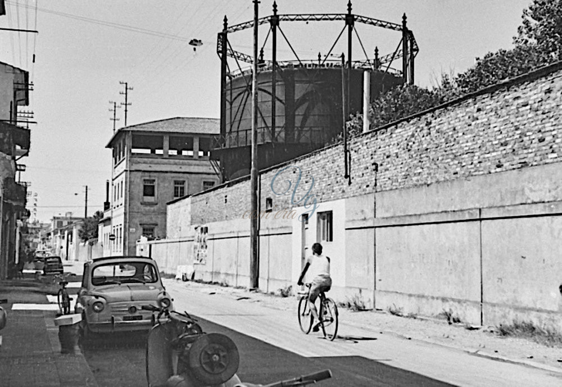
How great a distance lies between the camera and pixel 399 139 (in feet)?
59.8

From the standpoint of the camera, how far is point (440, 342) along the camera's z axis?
500 inches

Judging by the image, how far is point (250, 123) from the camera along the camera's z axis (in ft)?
128

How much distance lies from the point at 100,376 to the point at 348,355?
3.86 m

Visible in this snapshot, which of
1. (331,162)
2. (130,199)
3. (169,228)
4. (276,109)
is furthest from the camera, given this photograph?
(130,199)

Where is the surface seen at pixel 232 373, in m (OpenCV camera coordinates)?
(-0.33, 1.24, 4.99)

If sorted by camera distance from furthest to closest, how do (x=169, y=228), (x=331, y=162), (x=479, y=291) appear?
1. (x=169, y=228)
2. (x=331, y=162)
3. (x=479, y=291)

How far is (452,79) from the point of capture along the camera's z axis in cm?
2909

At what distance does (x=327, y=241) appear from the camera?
21.8 m

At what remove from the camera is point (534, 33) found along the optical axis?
2250 centimetres

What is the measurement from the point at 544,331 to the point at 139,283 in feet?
23.4

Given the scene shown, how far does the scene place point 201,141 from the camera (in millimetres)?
65500

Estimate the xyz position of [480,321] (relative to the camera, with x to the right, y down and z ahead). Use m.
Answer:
(3.89, 2.49, 14.17)

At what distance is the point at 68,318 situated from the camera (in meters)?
13.4

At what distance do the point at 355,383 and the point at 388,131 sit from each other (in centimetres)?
1104

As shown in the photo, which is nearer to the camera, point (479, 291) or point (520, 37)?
point (479, 291)

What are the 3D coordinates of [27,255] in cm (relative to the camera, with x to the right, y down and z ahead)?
(-2358, 574, 6744)

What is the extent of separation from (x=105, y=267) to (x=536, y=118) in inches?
330

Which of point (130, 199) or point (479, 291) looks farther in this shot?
point (130, 199)

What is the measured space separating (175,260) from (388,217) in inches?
1138

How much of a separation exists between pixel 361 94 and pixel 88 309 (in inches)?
1094

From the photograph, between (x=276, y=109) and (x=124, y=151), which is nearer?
(x=276, y=109)

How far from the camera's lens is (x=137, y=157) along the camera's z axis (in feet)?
213
